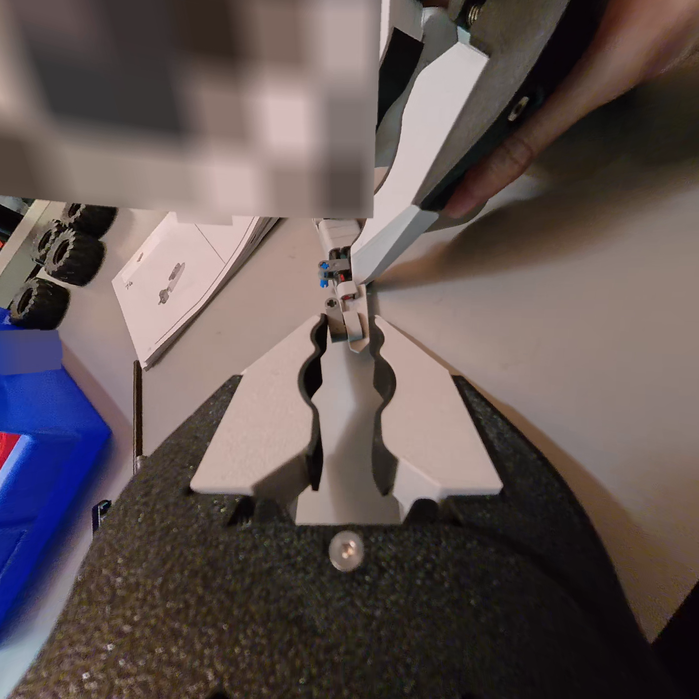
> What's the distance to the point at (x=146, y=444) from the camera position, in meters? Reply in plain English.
Close to 0.207 m.
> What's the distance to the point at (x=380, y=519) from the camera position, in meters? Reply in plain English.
Close to 0.131 m.
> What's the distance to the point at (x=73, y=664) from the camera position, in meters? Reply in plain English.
Close to 0.040 m.
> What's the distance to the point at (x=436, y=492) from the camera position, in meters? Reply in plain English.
Close to 0.064 m.
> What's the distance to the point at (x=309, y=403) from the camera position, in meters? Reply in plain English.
Close to 0.094 m.
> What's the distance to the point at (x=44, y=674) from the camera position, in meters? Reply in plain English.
Close to 0.041 m.
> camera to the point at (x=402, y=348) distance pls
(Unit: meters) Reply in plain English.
That's 0.108 m.
